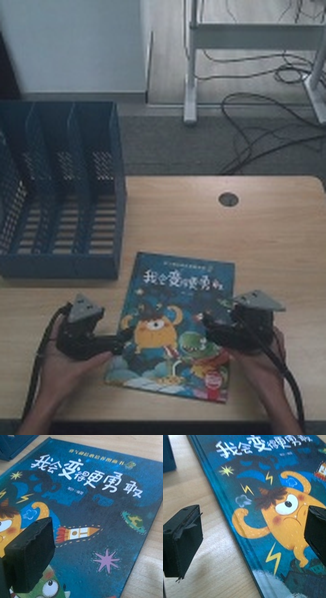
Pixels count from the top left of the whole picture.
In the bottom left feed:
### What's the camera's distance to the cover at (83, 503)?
~6.5 in

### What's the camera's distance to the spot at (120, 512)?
~5.8 in

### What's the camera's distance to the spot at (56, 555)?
~5.4 in

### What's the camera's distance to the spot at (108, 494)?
~6.5 in

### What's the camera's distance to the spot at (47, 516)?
~6.5 in

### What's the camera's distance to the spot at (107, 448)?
~9.1 in

